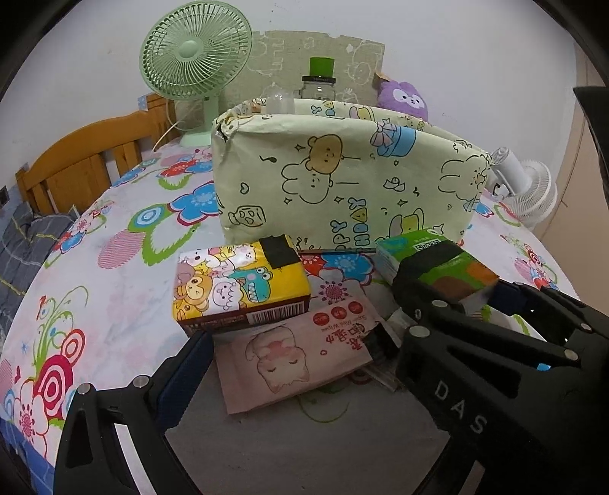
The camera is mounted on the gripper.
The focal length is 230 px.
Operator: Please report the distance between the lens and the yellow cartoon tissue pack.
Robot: Approximately 117 mm
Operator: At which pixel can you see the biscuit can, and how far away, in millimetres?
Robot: I can't spot any biscuit can.
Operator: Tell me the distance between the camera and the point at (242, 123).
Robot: Approximately 96 mm
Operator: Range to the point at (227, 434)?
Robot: Approximately 83 mm
